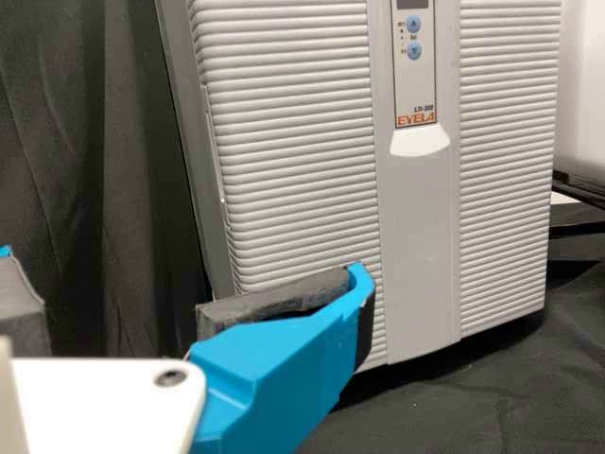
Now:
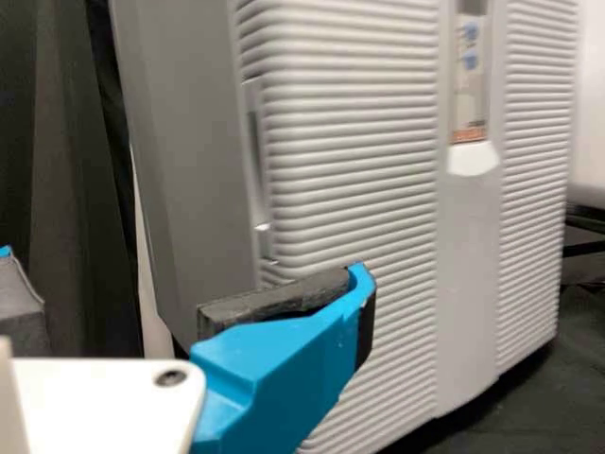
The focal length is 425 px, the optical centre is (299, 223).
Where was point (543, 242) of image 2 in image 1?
[518, 217]
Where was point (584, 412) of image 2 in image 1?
[551, 380]
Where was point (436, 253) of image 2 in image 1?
[380, 225]
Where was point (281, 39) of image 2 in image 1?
[216, 56]
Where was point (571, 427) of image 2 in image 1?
[531, 391]
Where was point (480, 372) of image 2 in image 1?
[439, 332]
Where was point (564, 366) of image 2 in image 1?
[551, 338]
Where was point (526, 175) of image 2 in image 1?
[490, 153]
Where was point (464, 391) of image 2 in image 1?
[420, 347]
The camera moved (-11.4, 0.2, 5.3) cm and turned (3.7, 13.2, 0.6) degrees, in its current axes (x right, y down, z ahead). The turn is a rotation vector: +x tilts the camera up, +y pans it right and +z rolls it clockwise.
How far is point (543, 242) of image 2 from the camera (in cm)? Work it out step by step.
In image 1: (518, 217)
Lens distortion: small
With the camera's turn undone = (518, 217) rotated by (-3.7, -13.2, -0.6) degrees = (406, 242)
Shift in x = 406 - 543 = -137 px
Pixels from centre = 406 - 299 = 107 px
Depth = (focal length × move right - pixels from centre × move ahead) / shift = (425 × (-11.4) - 107 × 5.3) / (-137) = (-4845 - 567.1) / (-137) = -5412.1 / (-137) = 39.5 cm
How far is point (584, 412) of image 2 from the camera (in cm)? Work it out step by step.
In image 1: (551, 380)
Lens distortion: small
With the camera's turn undone = (551, 380) rotated by (-3.7, -13.2, -0.6) degrees = (439, 392)
Shift in x = 439 - 584 = -145 px
Pixels from centre = 439 - 299 = 140 px
Depth = (focal length × move right - pixels from centre × move ahead) / shift = (425 × (-11.4) - 140 × 5.3) / (-145) = (-4845 - 742) / (-145) = -5587 / (-145) = 38.5 cm
